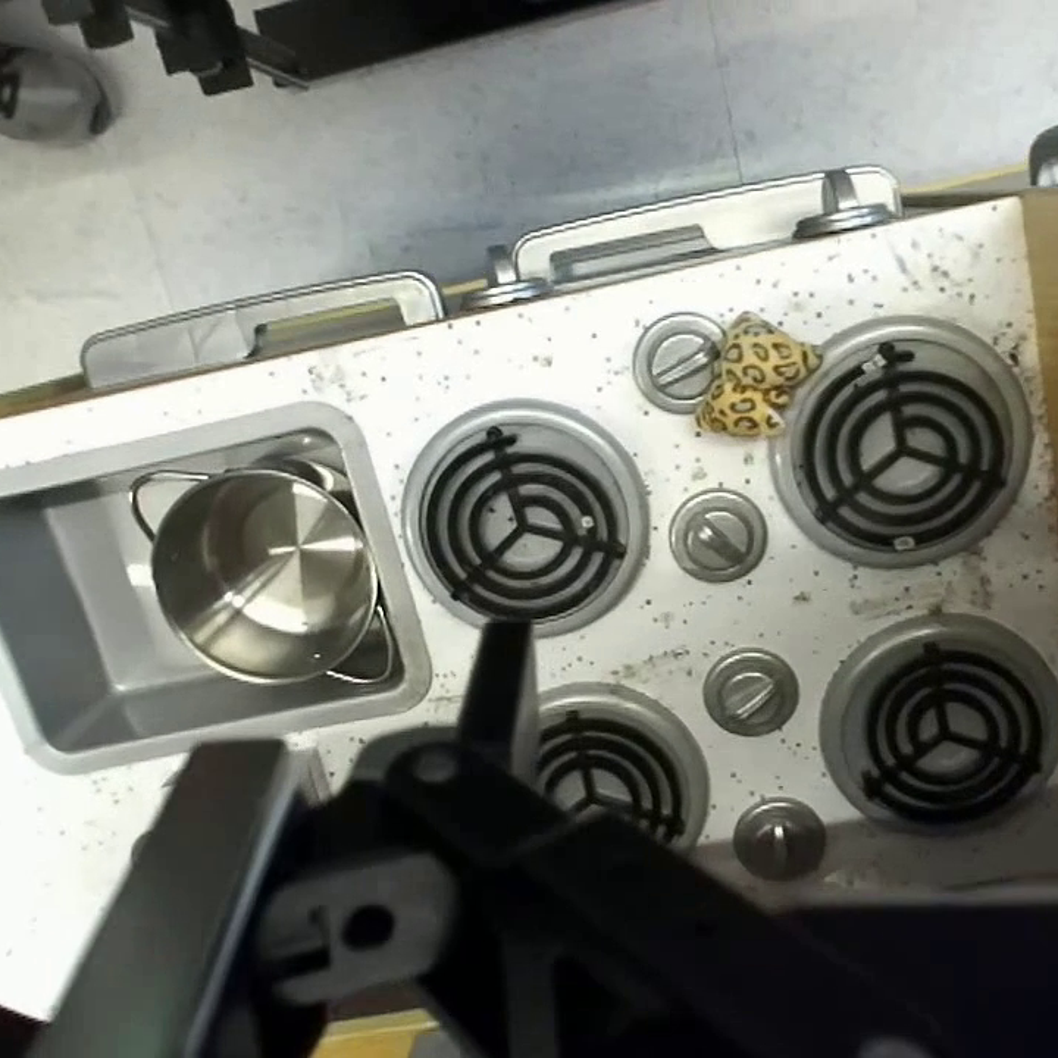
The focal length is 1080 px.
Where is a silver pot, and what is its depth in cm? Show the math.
Location: (266, 582)
Opposite edges: (238, 469), (284, 681)
Apparent size = sqrt((284 - 238)**2 + (681 - 469)**2) = 217 px
Actual size ~ 12.8 cm
Depth = focal length * actual size / apparent size = 1080 * 12.8 / 217 = 63.7 cm
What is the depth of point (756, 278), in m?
0.536
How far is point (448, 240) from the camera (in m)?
1.082
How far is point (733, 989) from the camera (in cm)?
7.5
